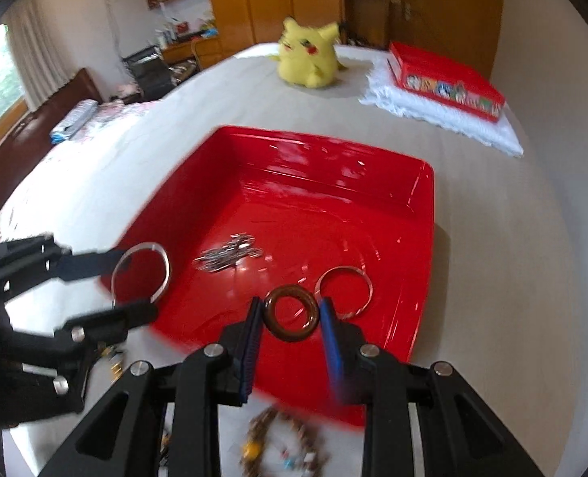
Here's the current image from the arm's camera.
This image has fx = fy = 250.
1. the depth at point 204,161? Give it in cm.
26.4cm
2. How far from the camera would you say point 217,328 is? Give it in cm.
20.1cm
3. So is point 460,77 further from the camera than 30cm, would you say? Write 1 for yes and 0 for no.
1
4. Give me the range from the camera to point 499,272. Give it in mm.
200mm
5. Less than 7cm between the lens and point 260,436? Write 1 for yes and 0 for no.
0
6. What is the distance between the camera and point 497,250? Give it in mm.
215mm
